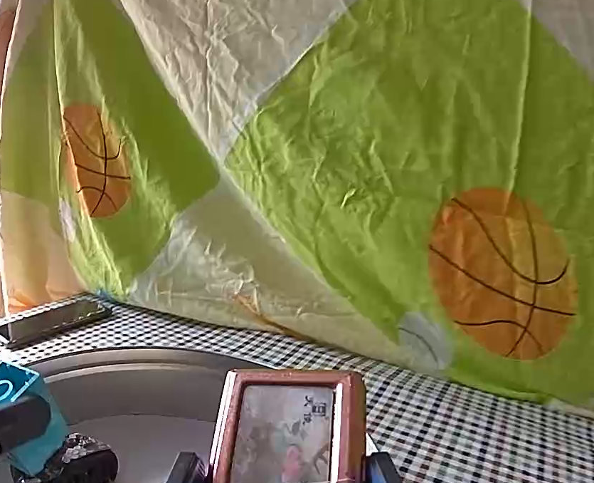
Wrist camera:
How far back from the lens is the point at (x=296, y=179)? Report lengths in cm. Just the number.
45.4
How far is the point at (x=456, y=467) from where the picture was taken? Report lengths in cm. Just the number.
28.8
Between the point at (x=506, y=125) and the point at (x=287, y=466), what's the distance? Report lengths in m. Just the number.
0.365
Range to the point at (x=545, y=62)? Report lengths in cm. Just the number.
33.8
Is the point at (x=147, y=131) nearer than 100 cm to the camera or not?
Yes.
